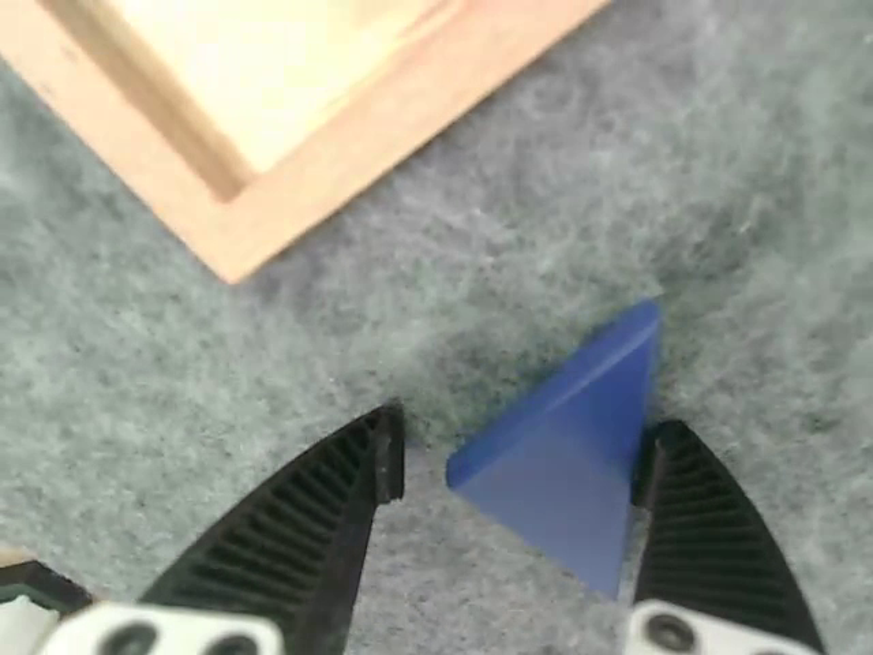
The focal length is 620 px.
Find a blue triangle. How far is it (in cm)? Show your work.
Position in the image: (547, 470)
Edge pixels: (491, 425), (639, 449)
Apparent span = sqrt((639 - 491)^2 + (449 - 425)^2) = 150 px
Real span ≈ 2.6 cm
Distance = focal length * real span / apparent span = 620 * 2.6 / 150 = 10.7 cm
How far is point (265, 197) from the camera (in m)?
0.09
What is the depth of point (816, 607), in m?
0.14
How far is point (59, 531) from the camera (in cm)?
13.7
